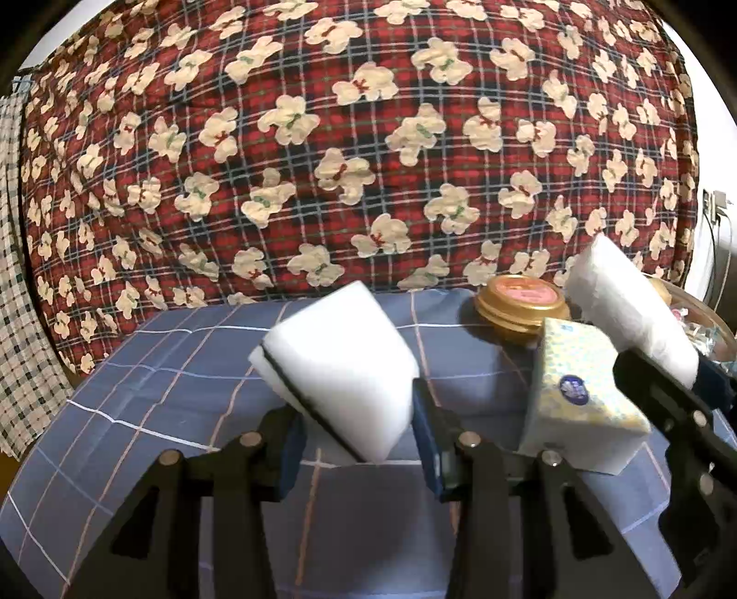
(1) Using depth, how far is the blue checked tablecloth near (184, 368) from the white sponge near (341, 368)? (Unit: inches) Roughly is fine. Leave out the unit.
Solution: 11
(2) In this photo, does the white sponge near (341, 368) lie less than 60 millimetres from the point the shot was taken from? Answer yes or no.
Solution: No
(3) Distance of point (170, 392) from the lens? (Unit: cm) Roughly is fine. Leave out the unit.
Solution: 24
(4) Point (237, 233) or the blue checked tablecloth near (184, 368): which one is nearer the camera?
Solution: blue checked tablecloth near (184, 368)
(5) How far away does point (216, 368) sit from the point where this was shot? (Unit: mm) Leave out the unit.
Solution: 282
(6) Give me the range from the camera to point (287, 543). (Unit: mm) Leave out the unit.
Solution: 123
